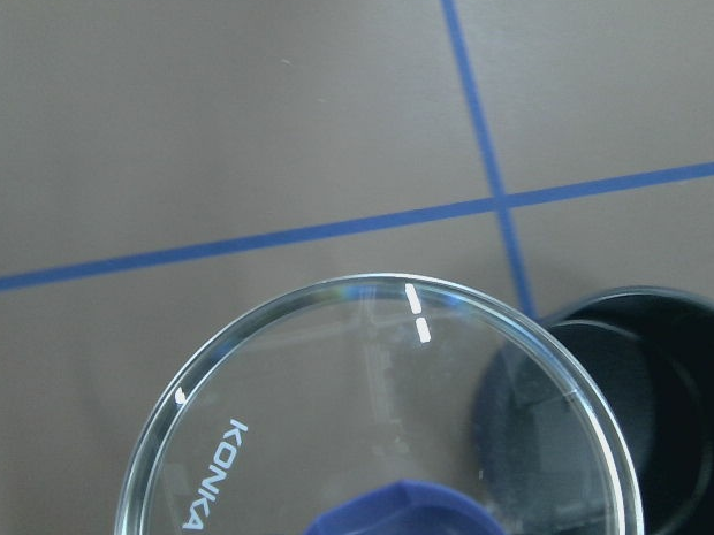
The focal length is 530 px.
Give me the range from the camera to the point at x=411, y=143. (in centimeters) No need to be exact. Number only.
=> 39
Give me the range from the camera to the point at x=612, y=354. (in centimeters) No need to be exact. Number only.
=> 36
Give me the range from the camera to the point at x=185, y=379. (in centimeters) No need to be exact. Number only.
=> 21
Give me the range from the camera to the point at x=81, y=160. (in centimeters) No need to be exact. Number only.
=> 38
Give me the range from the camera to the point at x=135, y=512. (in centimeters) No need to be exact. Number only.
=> 20
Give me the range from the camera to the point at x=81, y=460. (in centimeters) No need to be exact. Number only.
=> 35
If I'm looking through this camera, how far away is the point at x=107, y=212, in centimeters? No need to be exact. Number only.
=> 38
